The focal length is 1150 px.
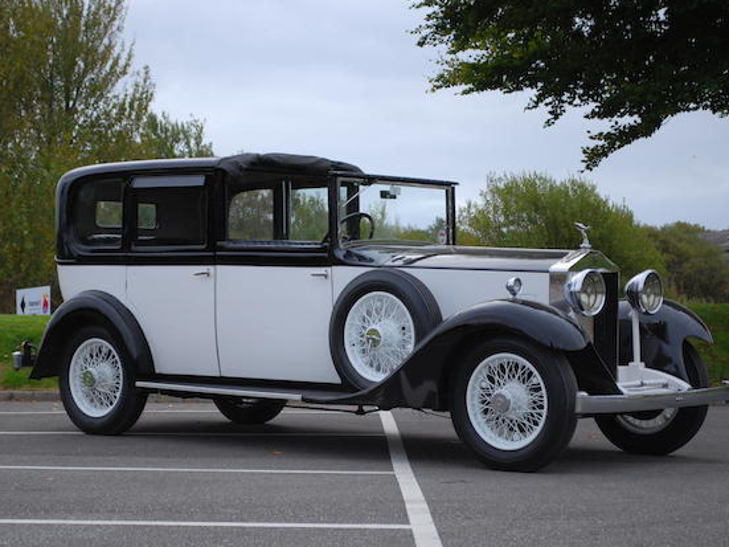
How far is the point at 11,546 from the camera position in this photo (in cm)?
525

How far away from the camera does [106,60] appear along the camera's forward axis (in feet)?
130

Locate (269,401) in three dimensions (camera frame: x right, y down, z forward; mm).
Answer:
(-913, 1230, 11038)

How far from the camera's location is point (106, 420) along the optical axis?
10.00m

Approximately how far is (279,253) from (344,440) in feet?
6.10

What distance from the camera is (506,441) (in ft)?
25.1

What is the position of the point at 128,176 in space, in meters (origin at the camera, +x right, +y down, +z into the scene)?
(-2.10, -0.86, 10.26)

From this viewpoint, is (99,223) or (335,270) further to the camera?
(99,223)

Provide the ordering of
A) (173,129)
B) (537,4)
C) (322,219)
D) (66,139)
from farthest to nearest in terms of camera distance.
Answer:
(173,129) > (66,139) > (537,4) > (322,219)

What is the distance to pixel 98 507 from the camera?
6253 millimetres

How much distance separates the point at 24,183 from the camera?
105 feet

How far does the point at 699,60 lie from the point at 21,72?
77.3 feet

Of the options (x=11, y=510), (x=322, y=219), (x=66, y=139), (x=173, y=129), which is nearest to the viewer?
(x=11, y=510)

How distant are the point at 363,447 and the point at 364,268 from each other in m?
1.65

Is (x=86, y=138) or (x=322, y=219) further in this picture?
(x=86, y=138)

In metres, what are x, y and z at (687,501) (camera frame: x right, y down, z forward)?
(1.79, 1.26, 6.41)

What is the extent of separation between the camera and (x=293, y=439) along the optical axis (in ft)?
32.8

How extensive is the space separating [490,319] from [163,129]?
148ft

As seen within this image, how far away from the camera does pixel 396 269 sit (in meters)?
8.44

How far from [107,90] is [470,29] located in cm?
2372

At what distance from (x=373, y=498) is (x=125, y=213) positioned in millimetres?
4693

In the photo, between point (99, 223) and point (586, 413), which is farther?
point (99, 223)

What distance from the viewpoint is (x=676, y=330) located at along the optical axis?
8.83m
